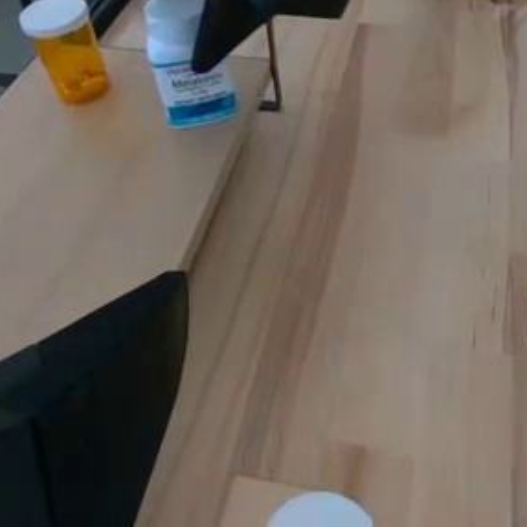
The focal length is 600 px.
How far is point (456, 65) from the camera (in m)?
0.520
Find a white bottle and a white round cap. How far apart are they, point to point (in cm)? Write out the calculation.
White bottle: at (197, 94), depth ≈ 39.5 cm
White round cap: at (54, 15), depth ≈ 39.3 cm
Gap across the image ≈ 10.9 cm
Depth gap = 39.5 - 39.3 = 0.2 cm
Distance = √(gap across the image² + depth gap²) = √(10.9² + 0.2²) = 10.9 cm
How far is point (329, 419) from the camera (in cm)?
31.6
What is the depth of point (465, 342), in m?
0.342
